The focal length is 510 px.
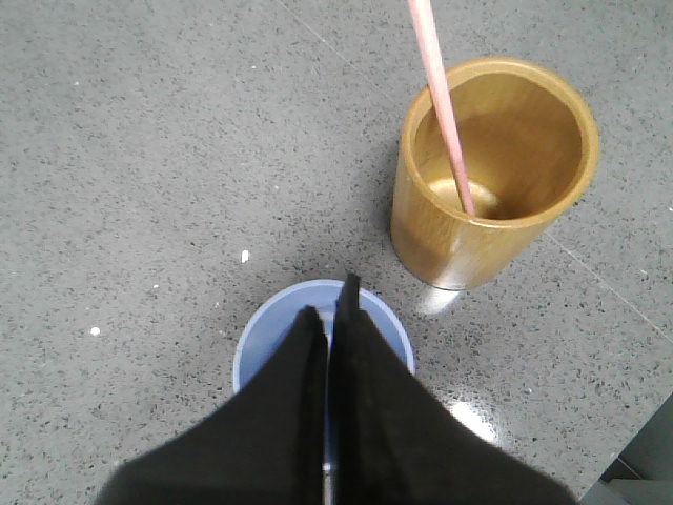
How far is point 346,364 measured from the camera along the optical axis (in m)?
0.094

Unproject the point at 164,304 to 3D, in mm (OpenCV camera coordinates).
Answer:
(-114, 50, 342)

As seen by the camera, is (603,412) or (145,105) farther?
(145,105)

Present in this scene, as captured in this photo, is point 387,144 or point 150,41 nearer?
point 387,144

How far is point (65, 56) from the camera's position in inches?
15.94

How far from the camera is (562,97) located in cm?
22.6

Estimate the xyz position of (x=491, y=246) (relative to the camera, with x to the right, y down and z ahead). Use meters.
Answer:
(0.068, 0.008, 0.229)

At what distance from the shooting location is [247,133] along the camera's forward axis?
1.233 ft

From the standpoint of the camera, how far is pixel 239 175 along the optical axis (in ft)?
1.202

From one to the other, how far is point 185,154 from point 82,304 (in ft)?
0.405

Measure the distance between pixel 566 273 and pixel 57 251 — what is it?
34.0 cm

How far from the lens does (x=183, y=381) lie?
326 millimetres

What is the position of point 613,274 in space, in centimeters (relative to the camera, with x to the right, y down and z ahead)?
(17.6, 2.9, 33.0)

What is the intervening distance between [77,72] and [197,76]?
9.4 centimetres

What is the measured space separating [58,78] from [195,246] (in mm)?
179

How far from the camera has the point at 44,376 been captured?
1.090 ft

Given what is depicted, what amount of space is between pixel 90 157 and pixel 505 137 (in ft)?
0.943

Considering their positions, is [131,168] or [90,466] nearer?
[90,466]

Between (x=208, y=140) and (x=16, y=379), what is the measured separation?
0.658 feet

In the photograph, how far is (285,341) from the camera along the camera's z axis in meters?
0.097

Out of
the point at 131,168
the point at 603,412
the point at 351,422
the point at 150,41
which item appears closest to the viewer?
the point at 351,422

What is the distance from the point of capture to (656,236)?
13.23 inches

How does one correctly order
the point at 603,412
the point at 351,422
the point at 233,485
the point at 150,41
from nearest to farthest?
1. the point at 233,485
2. the point at 351,422
3. the point at 603,412
4. the point at 150,41
